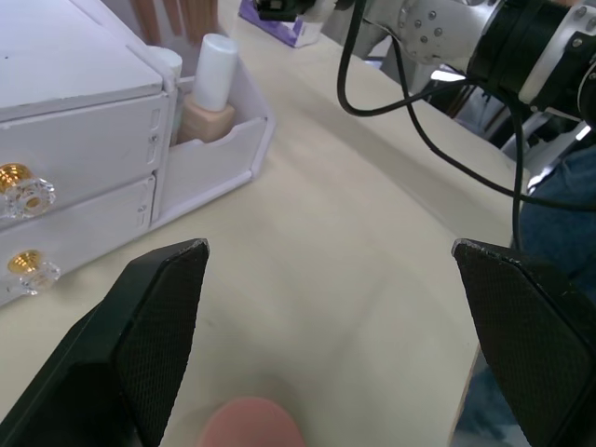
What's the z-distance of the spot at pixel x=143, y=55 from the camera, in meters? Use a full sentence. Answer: The range from the camera to the spot at pixel x=143, y=55 is 0.19 m.
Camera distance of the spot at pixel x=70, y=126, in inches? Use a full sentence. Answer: The spot at pixel x=70, y=126 has a depth from the camera of 6 in.
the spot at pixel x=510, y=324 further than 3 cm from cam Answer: yes
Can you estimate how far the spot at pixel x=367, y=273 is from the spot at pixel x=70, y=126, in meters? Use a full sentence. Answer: A string stretched from the spot at pixel x=70, y=126 to the spot at pixel x=367, y=273 would measure 0.24 m.
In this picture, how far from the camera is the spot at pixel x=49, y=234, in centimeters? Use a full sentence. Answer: The spot at pixel x=49, y=234 has a depth from the camera of 18 cm.
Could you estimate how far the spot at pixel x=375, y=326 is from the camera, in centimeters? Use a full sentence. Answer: Measured from the camera, the spot at pixel x=375, y=326 is 28 cm away.
